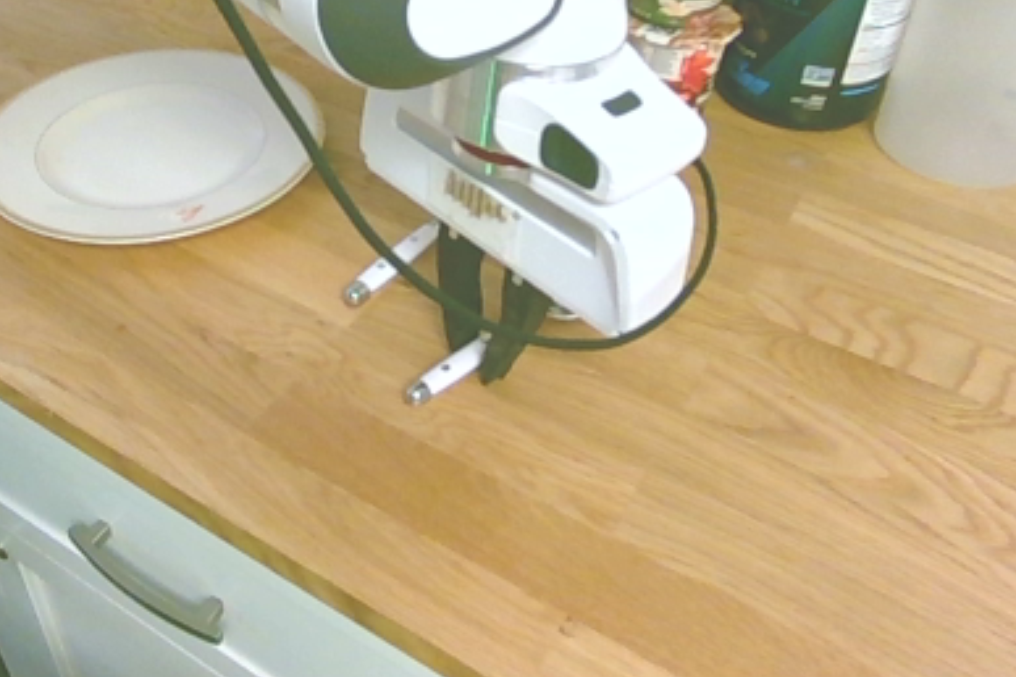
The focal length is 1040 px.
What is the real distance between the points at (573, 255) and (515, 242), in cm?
3.7
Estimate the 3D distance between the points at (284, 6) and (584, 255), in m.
0.19
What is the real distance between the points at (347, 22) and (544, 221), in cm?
17.3
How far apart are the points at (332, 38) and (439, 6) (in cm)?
3.9
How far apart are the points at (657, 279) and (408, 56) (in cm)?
16.9
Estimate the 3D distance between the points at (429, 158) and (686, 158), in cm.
14.3
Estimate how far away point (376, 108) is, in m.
0.56
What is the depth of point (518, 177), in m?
0.50
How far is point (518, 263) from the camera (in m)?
0.52
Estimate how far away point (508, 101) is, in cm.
44.7
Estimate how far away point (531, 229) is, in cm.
49.8
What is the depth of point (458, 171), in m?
0.53
